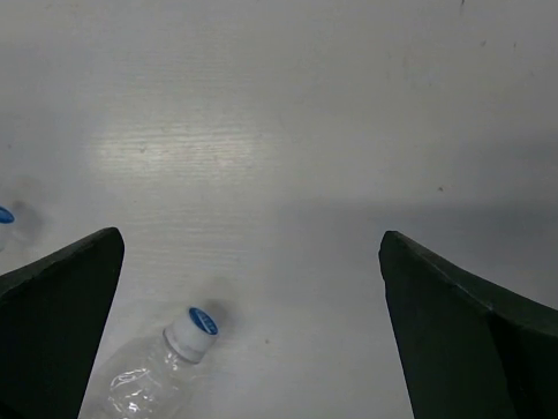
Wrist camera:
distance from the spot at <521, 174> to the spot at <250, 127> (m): 0.181
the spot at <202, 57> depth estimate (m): 0.309
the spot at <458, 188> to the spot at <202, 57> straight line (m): 0.195
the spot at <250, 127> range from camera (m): 0.311
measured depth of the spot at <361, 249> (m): 0.312
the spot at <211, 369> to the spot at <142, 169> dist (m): 0.154
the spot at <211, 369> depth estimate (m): 0.333
